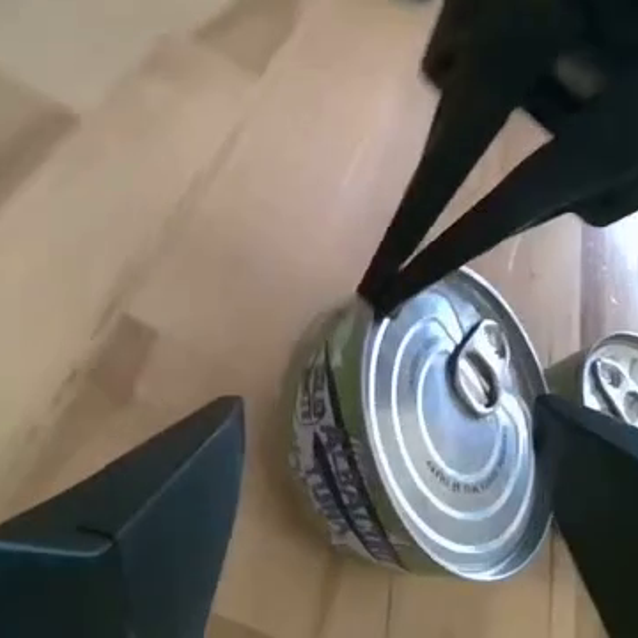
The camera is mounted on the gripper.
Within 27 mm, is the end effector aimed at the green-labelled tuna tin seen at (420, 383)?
Yes.
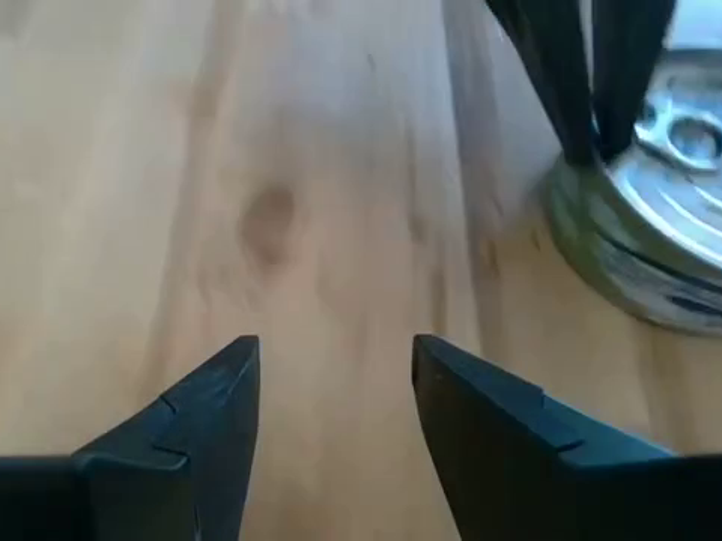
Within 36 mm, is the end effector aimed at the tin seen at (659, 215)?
No.
